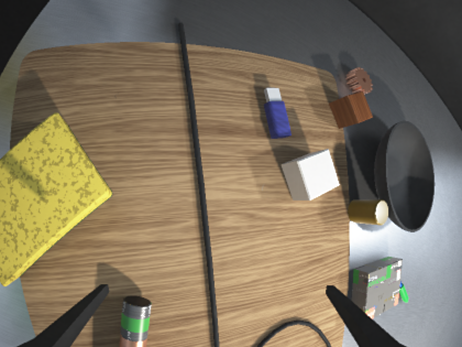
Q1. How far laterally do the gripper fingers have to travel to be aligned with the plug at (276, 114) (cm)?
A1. right by 4.8

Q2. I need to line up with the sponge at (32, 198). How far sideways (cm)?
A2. left by 11.4

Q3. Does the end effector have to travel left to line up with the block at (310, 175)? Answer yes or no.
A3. No

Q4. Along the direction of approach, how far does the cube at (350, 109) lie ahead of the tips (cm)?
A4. 12.6

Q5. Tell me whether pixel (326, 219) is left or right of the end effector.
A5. right

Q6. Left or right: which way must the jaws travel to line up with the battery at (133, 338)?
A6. left

